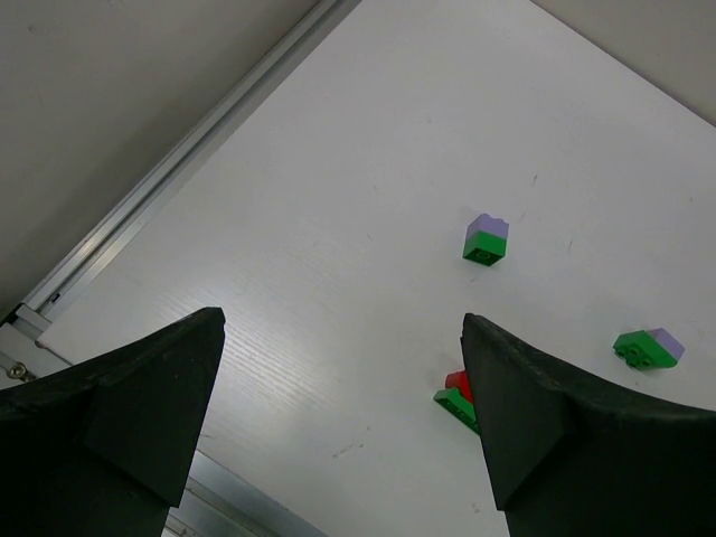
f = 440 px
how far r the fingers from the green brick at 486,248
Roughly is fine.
12 in
